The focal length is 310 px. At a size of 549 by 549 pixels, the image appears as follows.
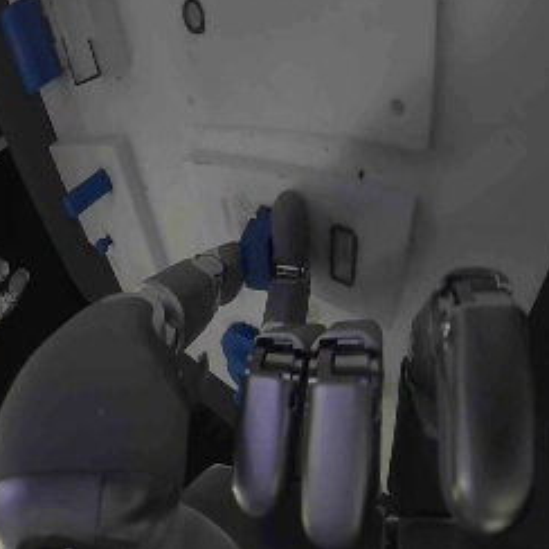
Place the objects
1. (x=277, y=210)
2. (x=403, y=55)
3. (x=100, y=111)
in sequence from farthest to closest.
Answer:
(x=100, y=111), (x=277, y=210), (x=403, y=55)

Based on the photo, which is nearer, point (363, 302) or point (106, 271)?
point (363, 302)

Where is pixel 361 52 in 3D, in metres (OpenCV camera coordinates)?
(0.028, -0.054, 0.084)

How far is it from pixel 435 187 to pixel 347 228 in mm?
36

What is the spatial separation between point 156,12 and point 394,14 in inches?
4.21

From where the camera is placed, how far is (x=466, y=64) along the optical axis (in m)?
0.076

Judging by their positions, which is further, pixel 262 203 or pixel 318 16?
pixel 262 203

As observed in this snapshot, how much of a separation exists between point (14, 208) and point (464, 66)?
1309 mm

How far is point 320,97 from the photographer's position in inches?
3.93

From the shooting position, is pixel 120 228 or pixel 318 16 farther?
pixel 120 228

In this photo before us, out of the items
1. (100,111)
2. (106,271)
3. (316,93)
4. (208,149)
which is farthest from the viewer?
(106,271)

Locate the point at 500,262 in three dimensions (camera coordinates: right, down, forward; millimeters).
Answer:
(84, -4, 99)

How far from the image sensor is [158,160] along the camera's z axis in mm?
184

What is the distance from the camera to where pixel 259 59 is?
104 millimetres

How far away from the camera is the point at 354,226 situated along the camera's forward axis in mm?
119

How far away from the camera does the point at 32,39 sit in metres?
0.155

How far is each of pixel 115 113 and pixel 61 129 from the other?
0.379ft

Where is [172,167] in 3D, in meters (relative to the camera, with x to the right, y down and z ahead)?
(-0.063, -0.054, 0.180)

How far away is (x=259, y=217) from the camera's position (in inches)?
5.50

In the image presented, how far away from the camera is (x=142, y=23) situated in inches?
5.09

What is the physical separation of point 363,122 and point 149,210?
17.5cm

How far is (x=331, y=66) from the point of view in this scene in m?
0.092

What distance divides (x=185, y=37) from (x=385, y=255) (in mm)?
110
